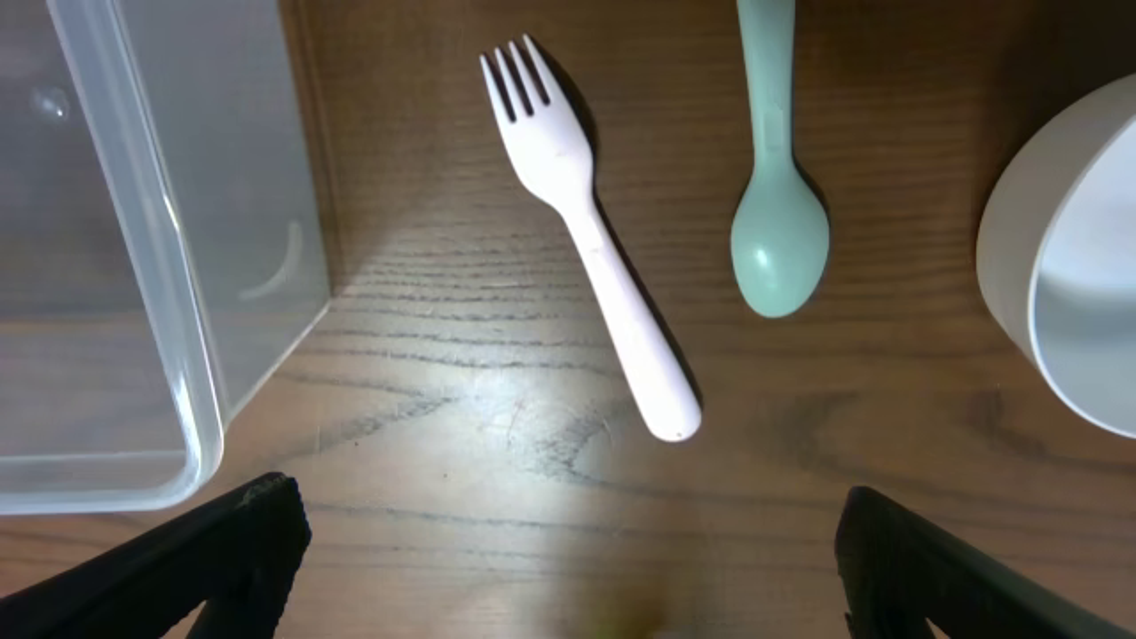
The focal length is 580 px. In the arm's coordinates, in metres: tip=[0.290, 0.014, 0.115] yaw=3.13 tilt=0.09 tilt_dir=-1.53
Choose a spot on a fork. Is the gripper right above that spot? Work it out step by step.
Fork: pixel (542, 134)
Spot straight below the gripper: (566, 296)
Offset right in the picture ≈ -0.009 m
Offset up in the picture ≈ 0.059 m
Picture right, in the arm's axes = (cos(yaw), sin(yaw)) = (cos(3.13), sin(3.13)) = (-1.000, 0.012)
Picture up, in the arm's axes = (-sin(yaw), cos(yaw)) = (-0.012, -1.000)
Move = offset right · picture right + offset up · picture up = -0.009 · (-1.000, 0.012) + 0.059 · (-0.012, -1.000) = (0.008, -0.059) m
Goal = tip + move = (0.290, 0.014) + (0.008, -0.059) = (0.298, -0.045) m
Length of the move = √(0.008² + (-0.059)²) = 0.060 m
Lined up (within 0.02 m)? 0.060 ≥ 0.02, so no
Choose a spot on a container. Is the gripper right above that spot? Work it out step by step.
Container: pixel (125, 416)
Spot straight below the gripper: (566, 296)
Offset right in the picture ≈ -0.185 m
Offset up in the picture ≈ -0.056 m
Picture right, in the arm's axes = (cos(yaw), sin(yaw)) = (cos(3.13), sin(3.13)) = (-1.000, 0.012)
Picture up, in the arm's axes = (-sin(yaw), cos(yaw)) = (-0.012, -1.000)
Move = offset right · picture right + offset up · picture up = -0.185 · (-1.000, 0.012) + (-0.056) · (-0.012, -1.000) = (0.186, 0.054) m
Goal = tip + move = (0.290, 0.014) + (0.186, 0.054) = (0.476, 0.068) m
Length of the move = √(0.186² + 0.054²) = 0.194 m
Lined up (within 0.02 m)? 0.194 ≥ 0.02, so no
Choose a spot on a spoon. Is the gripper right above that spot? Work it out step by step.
Spoon: pixel (778, 236)
Spot straight below the gripper: (566, 296)
Offset right in the picture ≈ 0.072 m
Offset up in the picture ≈ 0.026 m
Picture right, in the arm's axes = (cos(yaw), sin(yaw)) = (cos(3.13), sin(3.13)) = (-1.000, 0.012)
Picture up, in the arm's axes = (-sin(yaw), cos(yaw)) = (-0.012, -1.000)
Move = offset right · picture right + offset up · picture up = 0.072 · (-1.000, 0.012) + 0.026 · (-0.012, -1.000) = (-0.072, -0.025) m
Goal = tip + move = (0.290, 0.014) + (-0.072, -0.025) = (0.218, -0.011) m
Length of the move = √((-0.072)² + (-0.025)²) = 0.076 m
Lined up (within 0.02 m)? 0.076 ≥ 0.02, so no
